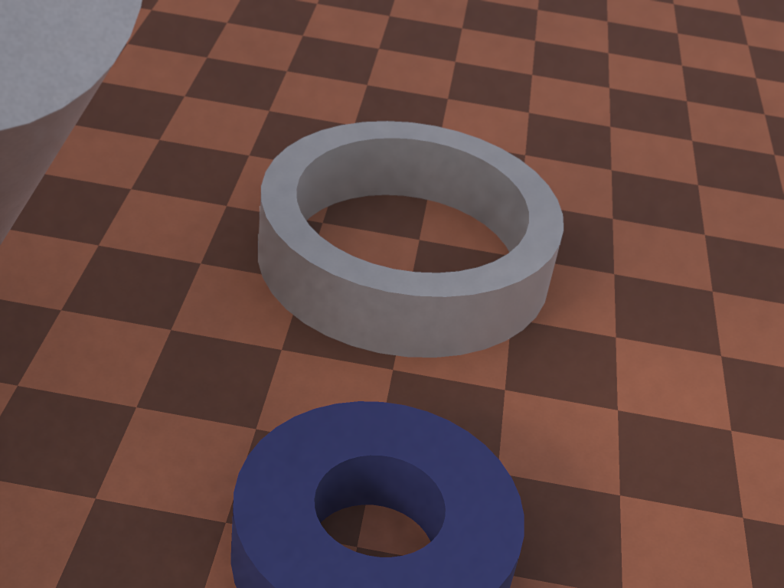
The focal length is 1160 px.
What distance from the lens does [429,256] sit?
393mm

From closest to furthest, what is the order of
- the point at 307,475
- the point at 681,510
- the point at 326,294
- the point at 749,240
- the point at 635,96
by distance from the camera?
the point at 307,475 → the point at 681,510 → the point at 326,294 → the point at 749,240 → the point at 635,96

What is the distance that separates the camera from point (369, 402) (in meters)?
0.307

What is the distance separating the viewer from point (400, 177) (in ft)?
1.360

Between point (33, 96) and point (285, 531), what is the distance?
5.12 inches

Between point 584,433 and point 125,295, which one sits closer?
point 584,433

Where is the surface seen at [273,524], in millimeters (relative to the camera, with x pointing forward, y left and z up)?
(272, 28, -54)

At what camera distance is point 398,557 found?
268 mm

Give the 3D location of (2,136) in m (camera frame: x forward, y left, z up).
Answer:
(0.178, 0.060, 0.024)

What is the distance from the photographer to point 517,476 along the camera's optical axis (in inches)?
12.54

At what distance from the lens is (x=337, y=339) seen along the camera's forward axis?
1.161ft

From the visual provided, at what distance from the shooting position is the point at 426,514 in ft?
0.972

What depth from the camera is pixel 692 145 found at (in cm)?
47.3

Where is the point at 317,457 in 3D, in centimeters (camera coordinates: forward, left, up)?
(29.0, 1.9, -4.1)

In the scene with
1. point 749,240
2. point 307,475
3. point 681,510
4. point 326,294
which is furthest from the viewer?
point 749,240

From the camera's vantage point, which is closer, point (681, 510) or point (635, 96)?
point (681, 510)

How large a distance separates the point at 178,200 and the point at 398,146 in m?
0.079

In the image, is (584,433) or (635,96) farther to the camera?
(635,96)

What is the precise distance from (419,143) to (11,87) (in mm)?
240

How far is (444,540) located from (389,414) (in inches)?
1.68

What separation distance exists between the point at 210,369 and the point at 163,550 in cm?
6.6

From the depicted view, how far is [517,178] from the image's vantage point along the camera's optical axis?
393 millimetres

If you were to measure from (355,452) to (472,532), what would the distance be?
0.121 ft
